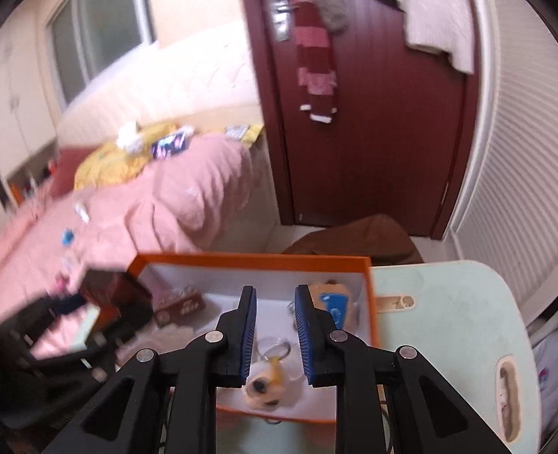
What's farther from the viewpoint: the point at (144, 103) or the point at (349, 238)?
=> The point at (144, 103), by depth.
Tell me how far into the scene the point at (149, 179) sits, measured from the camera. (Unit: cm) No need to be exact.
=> 65 centimeters from the camera.
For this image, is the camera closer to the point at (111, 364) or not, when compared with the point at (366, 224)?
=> Yes
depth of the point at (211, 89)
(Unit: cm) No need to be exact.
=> Maybe 74 centimeters.
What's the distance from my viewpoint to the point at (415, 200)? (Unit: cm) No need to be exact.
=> Somewhere near 82 centimeters.
